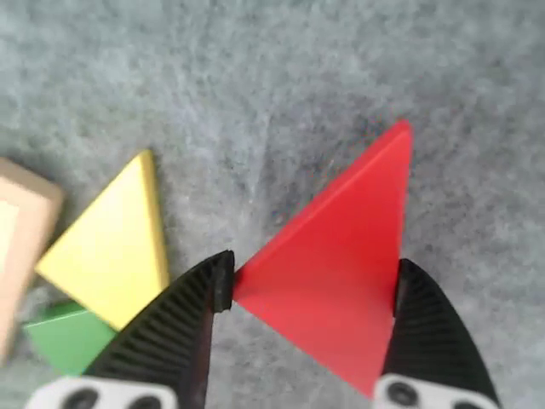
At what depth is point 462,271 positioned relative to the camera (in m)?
0.147

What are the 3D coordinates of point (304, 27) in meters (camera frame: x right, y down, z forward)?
(0.007, -0.051, 0.110)

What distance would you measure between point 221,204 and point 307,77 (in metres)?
0.054

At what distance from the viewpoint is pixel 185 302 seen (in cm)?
9.9

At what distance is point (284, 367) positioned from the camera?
17.8cm

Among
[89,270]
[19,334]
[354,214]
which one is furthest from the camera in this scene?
[19,334]

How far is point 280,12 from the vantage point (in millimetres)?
109

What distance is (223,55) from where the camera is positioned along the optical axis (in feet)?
0.379

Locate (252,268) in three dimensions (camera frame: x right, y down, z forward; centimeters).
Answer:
(-0.8, 1.9, 11.7)

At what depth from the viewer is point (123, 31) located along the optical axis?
0.114 metres

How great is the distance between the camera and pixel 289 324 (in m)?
0.125

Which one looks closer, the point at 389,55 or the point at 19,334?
the point at 389,55

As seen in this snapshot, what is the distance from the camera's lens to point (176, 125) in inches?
4.98

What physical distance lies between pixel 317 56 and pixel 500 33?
2.02 inches

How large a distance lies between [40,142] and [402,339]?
13.0 cm

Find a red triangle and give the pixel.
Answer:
[341, 282]

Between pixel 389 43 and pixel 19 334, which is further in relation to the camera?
pixel 19 334

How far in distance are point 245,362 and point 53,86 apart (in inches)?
5.36
